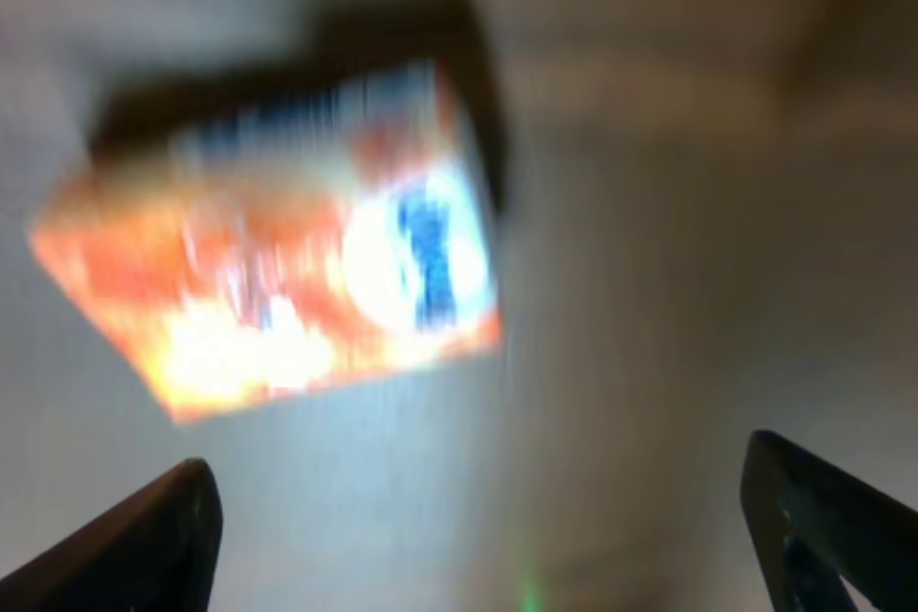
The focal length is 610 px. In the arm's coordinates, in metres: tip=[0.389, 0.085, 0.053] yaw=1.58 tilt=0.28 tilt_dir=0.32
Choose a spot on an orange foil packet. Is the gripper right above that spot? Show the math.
Orange foil packet: pixel (266, 253)
Spot straight below the gripper: (448, 348)
Error right in the picture ~ -0.030 m
Error up in the picture ~ 0.026 m
Picture right, in the arm's axes = (cos(yaw), sin(yaw)) = (cos(1.58), sin(1.58)) = (-0.009, 1.000)
Picture up, in the arm's axes = (-sin(yaw), cos(yaw)) = (-1.000, -0.009)
Move = error right * picture right + error up * picture up = -0.030 * (-0.009, 1.000) + 0.026 * (-1.000, -0.009) = (-0.026, -0.030) m
Goal = tip + move = (0.389, 0.085) + (-0.026, -0.030) = (0.363, 0.055) m
Length of the move = sqrt((-0.026)**2 + (-0.030)**2) = 0.040 m
Lined up (within 0.02 m)? 0.040 >= 0.02, so no
